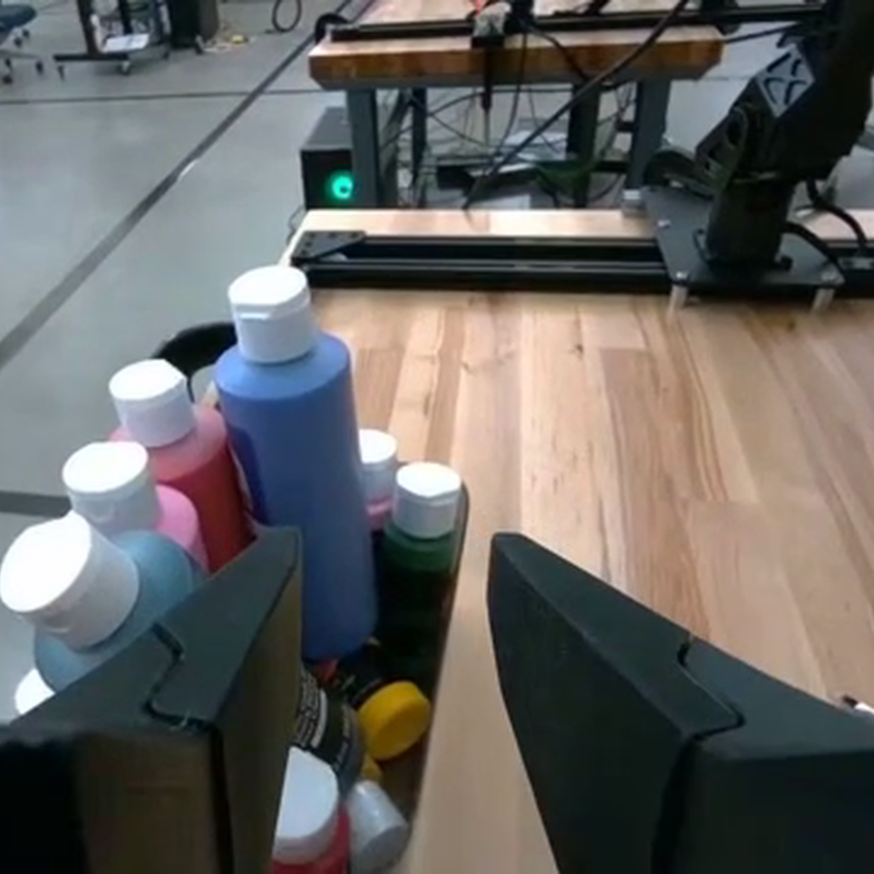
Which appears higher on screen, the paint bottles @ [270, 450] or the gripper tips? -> the paint bottles @ [270, 450]
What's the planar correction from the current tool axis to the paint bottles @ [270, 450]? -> 3.0 cm left, then 4.3 cm down
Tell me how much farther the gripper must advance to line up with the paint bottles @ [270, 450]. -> about 16.6 cm
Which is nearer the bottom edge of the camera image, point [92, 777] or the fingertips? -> point [92, 777]
